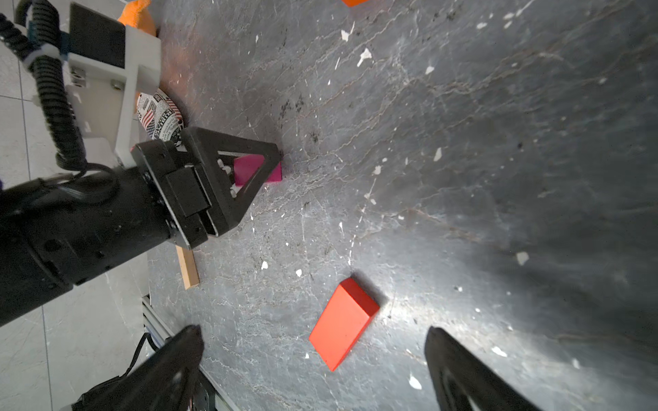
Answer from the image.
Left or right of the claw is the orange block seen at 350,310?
Right
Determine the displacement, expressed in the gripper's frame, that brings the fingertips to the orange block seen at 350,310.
2.2 centimetres to the right, then 4.3 centimetres down, then 5.0 centimetres forward
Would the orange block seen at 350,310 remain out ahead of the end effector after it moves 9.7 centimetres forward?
No
